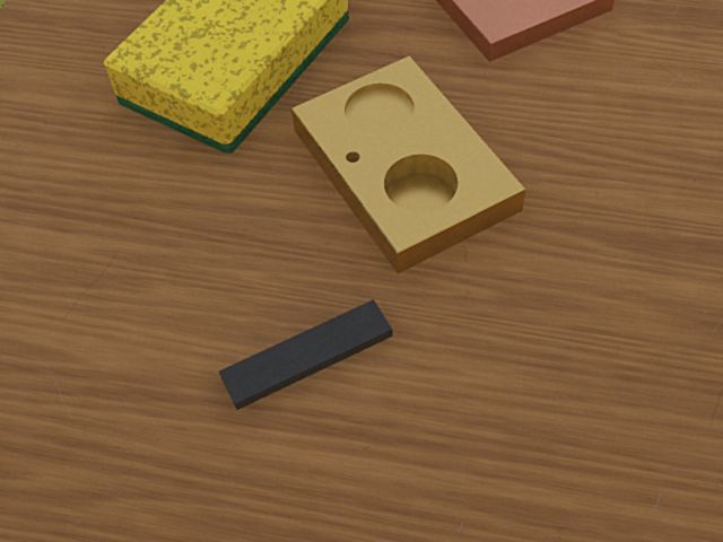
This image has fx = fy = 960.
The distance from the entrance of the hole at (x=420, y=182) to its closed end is 1.4cm.
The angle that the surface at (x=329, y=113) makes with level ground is 0°.
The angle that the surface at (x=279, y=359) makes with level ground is 0°.
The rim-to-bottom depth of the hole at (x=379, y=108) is 0.4cm.
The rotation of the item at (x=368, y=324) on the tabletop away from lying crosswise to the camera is 27°.
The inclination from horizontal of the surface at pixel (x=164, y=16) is 0°.
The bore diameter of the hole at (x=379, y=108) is 3.4cm.
